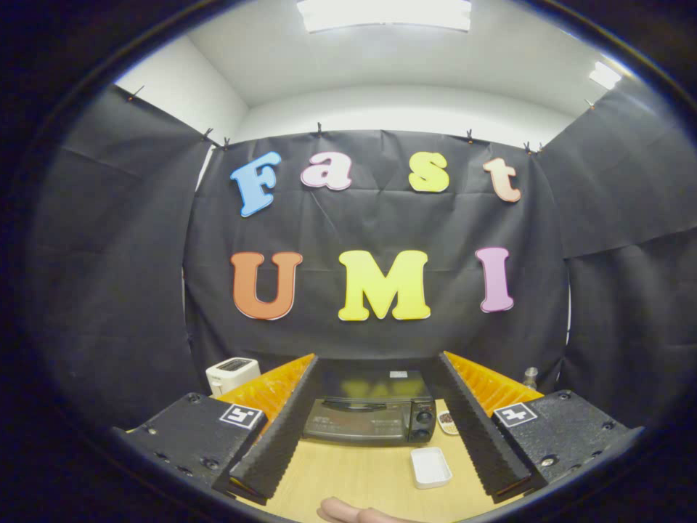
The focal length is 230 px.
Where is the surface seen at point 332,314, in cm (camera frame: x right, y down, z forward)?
(-6.4, 22.5, 84.4)

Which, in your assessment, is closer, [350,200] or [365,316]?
[365,316]

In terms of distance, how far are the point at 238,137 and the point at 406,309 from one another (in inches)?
61.61

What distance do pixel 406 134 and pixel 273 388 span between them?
126.5cm

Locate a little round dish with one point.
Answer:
(447, 420)

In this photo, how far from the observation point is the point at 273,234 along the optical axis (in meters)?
0.930

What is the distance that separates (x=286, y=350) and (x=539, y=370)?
3.616ft

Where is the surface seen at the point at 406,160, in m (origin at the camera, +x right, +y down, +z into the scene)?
(0.253, -0.546, 0.971)

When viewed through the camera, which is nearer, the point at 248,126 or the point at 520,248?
the point at 520,248

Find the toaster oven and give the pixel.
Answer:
[368,415]

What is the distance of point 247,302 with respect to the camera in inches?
34.03

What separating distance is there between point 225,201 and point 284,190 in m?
0.310

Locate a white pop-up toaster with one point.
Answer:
(232, 375)

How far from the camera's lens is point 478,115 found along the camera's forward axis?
1067mm

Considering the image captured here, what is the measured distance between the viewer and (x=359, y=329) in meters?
0.824

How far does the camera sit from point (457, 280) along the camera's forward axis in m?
0.824

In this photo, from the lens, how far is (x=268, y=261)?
35.57 inches

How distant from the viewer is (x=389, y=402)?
1.357 feet

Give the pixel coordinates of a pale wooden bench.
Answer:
(359, 472)

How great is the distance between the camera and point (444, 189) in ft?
3.019

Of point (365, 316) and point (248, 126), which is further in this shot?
point (248, 126)

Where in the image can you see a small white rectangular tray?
(430, 466)
